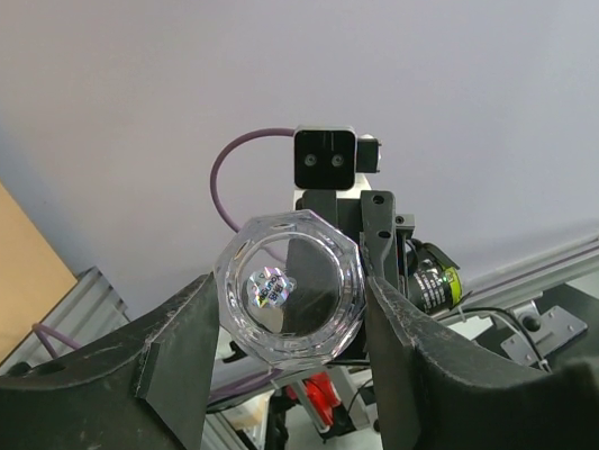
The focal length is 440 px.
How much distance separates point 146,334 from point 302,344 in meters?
0.056

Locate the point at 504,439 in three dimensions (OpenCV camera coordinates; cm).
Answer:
(2.4, 2.5, 5.0)

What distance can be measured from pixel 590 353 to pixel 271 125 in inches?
20.53

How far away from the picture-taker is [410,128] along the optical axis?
59.4 centimetres

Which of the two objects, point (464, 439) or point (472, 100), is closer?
point (464, 439)

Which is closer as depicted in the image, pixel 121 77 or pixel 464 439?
pixel 464 439

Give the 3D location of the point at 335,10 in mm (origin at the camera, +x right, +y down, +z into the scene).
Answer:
(44, -261, 541)

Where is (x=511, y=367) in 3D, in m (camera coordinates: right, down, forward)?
(0.036, 0.024, 0.072)

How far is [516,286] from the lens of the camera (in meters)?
0.655

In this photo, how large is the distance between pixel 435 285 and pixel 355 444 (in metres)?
2.639

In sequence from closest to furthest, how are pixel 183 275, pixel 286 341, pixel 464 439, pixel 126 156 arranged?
pixel 464 439
pixel 286 341
pixel 126 156
pixel 183 275

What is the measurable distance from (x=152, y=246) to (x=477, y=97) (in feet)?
1.708

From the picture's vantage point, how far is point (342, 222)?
0.834 feet

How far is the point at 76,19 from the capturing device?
56.4cm

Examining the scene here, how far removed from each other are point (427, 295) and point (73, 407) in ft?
0.928

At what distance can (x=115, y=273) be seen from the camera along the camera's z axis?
0.723 metres

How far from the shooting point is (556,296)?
0.730 metres

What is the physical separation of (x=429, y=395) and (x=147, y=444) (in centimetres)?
5.3

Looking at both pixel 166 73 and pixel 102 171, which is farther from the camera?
pixel 102 171

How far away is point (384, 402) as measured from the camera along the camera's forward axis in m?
0.111

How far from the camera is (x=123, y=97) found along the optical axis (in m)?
0.600

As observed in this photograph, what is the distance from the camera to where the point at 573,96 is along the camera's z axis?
562 millimetres

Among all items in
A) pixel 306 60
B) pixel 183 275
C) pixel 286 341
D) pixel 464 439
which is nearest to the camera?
pixel 464 439
